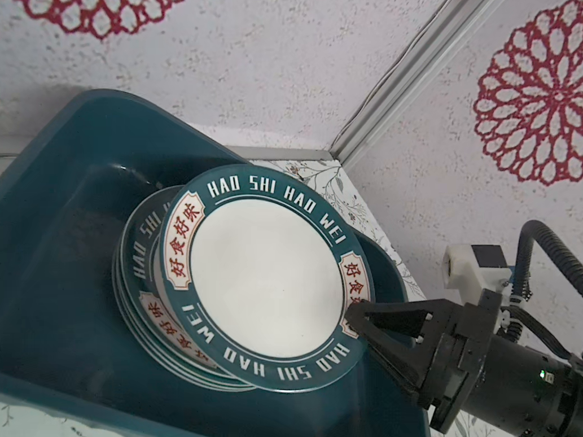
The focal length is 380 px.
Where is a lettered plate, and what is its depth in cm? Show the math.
Location: (262, 259)
Opposite edges: (186, 185), (347, 371)
Size in the image = sqrt((347 - 186)^2 + (371 - 185)^2) = 246 px
Physical size: about 17.8 cm
Depth = focal length * physical size / size in the image = 380 * 17.8 / 246 = 27.5 cm
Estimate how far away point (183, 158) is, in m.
0.357
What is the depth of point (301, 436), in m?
0.330
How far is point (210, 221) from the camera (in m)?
0.288
